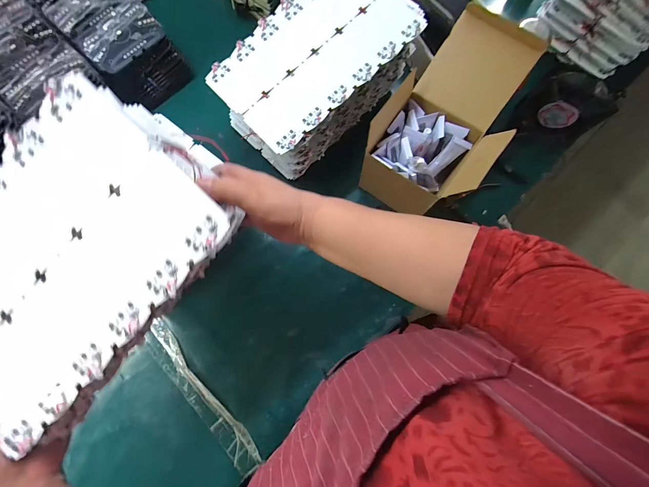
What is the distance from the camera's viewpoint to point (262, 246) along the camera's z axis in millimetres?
561

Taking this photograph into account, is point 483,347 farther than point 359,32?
No

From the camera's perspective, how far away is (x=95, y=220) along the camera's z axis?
0.252 meters

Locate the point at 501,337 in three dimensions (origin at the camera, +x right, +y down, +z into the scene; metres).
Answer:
(0.132, 0.070, 0.218)

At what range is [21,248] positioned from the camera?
25.6cm

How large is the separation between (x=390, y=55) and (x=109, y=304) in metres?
0.471

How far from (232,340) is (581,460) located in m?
0.511

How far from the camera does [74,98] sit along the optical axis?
0.243m

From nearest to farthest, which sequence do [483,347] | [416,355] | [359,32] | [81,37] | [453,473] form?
1. [453,473]
2. [483,347]
3. [416,355]
4. [359,32]
5. [81,37]

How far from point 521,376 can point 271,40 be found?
52.2cm

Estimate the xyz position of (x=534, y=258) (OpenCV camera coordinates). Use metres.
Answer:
(0.170, 0.012, 0.238)

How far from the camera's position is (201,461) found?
50.6 cm

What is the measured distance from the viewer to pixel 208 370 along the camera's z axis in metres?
0.533

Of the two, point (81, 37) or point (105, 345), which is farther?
point (81, 37)

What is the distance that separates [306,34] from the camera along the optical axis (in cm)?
45.1

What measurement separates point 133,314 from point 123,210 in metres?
0.089

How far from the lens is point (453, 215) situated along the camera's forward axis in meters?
0.573

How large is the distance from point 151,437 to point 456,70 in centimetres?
80.6

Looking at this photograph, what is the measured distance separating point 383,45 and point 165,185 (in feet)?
1.262

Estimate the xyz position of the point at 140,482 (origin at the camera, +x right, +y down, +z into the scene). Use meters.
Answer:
(-0.310, 0.403, 0.495)

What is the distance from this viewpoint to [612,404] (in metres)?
0.133

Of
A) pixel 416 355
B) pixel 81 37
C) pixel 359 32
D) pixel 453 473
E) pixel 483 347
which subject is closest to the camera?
pixel 453 473

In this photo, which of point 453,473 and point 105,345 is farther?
point 105,345
